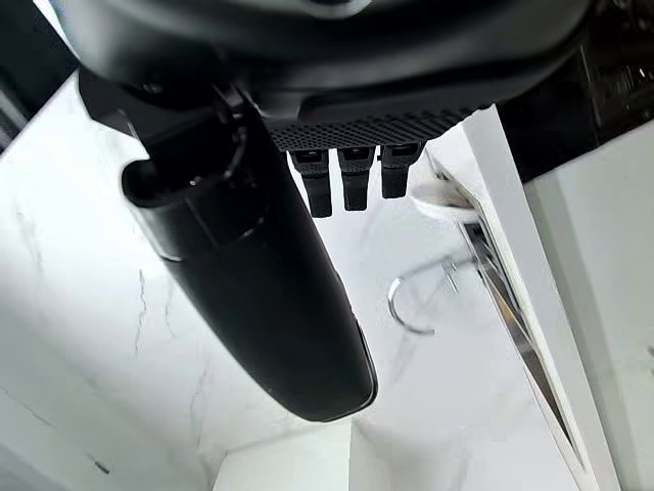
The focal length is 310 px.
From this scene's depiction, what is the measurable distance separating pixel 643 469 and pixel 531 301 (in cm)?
60.9

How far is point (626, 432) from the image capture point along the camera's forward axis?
2.081ft

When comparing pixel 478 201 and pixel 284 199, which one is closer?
pixel 284 199

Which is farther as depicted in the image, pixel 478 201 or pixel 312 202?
pixel 478 201

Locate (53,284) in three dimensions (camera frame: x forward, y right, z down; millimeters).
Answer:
(1221, -1079, 126)

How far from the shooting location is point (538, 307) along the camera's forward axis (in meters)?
0.489

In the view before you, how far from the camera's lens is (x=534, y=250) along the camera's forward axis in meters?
0.449

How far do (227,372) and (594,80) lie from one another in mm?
1427

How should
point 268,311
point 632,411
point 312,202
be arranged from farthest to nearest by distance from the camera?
point 632,411 > point 312,202 > point 268,311

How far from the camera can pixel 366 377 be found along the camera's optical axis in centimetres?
8.8

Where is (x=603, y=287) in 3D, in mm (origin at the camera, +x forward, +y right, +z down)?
(498, 445, 56)

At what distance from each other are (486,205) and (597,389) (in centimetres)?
45.3

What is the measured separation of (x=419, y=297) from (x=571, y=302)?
25.86 inches

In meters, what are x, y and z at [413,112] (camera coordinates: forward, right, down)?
(0.064, 0.018, -0.029)

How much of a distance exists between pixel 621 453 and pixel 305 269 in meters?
0.988

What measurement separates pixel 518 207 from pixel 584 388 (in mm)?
386

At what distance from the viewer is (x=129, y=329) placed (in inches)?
50.81

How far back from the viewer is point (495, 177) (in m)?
0.411

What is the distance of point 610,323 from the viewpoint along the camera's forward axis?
0.525 meters

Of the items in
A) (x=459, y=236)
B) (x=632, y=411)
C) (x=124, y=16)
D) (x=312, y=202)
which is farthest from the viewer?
(x=459, y=236)

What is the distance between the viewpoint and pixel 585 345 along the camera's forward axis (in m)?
0.548

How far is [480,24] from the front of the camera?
4.8cm

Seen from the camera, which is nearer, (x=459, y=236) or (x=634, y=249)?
(x=634, y=249)
